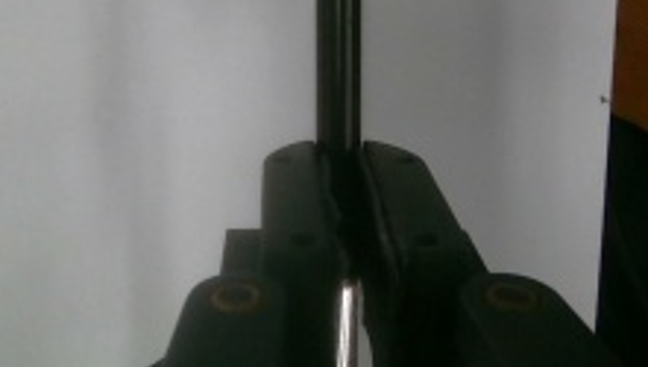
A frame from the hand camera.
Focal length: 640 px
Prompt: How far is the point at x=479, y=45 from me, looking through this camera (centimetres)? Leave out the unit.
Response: 18.0

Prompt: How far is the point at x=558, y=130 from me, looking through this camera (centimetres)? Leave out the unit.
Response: 18.4

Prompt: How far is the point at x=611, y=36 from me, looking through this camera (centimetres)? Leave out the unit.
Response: 18.9

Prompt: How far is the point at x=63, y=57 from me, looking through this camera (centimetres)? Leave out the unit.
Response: 15.6

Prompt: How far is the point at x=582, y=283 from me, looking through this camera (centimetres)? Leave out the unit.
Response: 18.2

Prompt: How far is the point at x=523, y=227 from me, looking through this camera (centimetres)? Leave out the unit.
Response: 18.0

